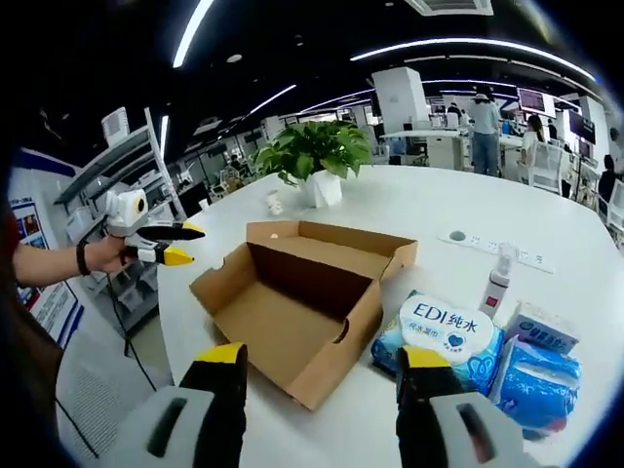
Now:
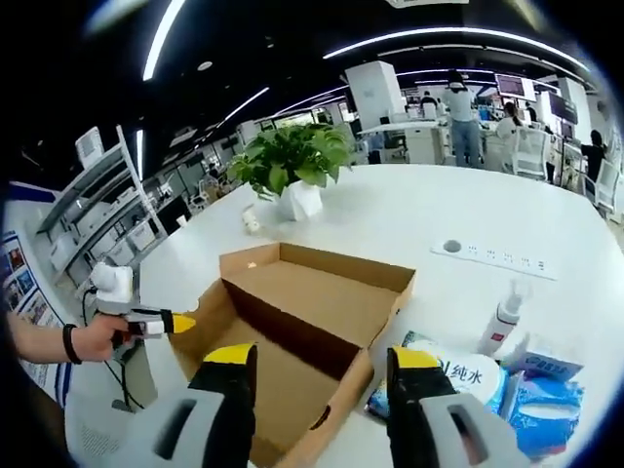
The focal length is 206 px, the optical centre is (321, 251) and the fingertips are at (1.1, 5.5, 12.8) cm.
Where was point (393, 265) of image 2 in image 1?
[398, 237]
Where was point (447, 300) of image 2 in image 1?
[448, 275]
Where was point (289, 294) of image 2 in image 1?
[308, 256]
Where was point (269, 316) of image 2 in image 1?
[287, 274]
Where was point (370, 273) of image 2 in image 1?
[379, 245]
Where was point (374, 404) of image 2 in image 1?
[379, 348]
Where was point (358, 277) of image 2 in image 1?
[368, 248]
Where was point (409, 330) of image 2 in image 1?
[413, 289]
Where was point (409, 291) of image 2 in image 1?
[412, 253]
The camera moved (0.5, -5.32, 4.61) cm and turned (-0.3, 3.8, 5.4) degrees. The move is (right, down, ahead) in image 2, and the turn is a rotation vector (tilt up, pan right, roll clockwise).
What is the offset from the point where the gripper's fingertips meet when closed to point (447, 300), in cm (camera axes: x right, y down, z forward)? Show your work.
In image 1: (448, 275)
Lens distortion: too large to triangulate
Depth by eye ≈ 27.0 cm
Right of the camera ≈ 19.4 cm
Down from the camera ≈ 7.6 cm
Offset = (right, down, depth) − fingertips = (19.4, 7.6, 27.0) − (1.1, 5.5, 12.8) = (18.3, 2.1, 14.2) cm
Would the fingertips close on that exact spot? no
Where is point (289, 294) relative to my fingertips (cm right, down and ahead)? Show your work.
In image 1: (308, 256)
Lens distortion: small
Without the rotation = (308, 256) rotated by (0.3, -3.8, -5.4) degrees = (295, 257)
Parallax in y = 257 − 294 = -37 px
Pixels from centre = 257 − 251 = 6 px
Depth = (focal length × move down − pixels from centre × move ahead) ÷ parallax = (206 × (-5.32) − 6 × 4.61) ÷ (-37) = (-1095.92 − 27.66) ÷ (-37) = -1123.58 ÷ (-37) = 30.4 cm
Right of the camera ≈ -4.9 cm
Down from the camera ≈ 6.5 cm
Offset = (right, down, depth) − fingertips = (-4.9, 6.5, 30.4) − (1.1, 5.5, 12.8) = (-6.0, 1.0, 17.6) cm
Would the fingertips close on that exact spot? no
